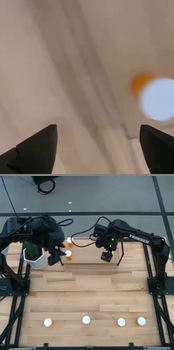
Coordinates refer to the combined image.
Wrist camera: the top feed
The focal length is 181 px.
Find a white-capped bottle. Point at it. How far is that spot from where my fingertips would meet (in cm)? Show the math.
Where the fingertips would meet: at (100, 131), depth: about 10.9 cm
White-capped bottle: at (158, 96), depth: about 18.2 cm
Ahead = object depth - fingertip depth = 18.2 - 10.9 = 7.3 cm
Right of the fingertips: about 6.5 cm
Down from the fingertips: about -2.2 cm
Distance = sqrt(ahead^2 + right^2 + down^2) = sqrt(7.3^2 + 6.5^2 + (-2.2)^2) = 10.0 cm
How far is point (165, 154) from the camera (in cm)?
8.0
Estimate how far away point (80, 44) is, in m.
0.279
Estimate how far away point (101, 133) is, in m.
0.323
